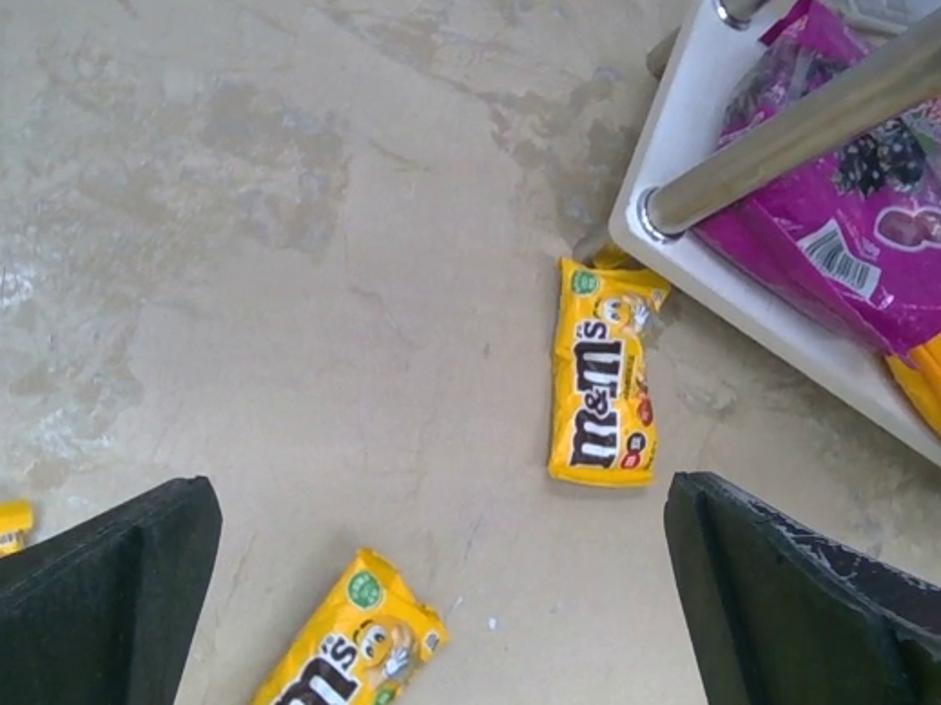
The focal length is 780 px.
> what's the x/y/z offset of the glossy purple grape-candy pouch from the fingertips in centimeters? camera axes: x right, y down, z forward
(19.1, -8.7, 23.6)
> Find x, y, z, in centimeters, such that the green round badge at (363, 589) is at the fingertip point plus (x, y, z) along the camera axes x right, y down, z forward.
(-4.4, 7.2, 18.1)
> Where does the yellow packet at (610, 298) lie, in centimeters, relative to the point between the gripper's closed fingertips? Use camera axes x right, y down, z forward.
(7.4, -5.8, 26.6)
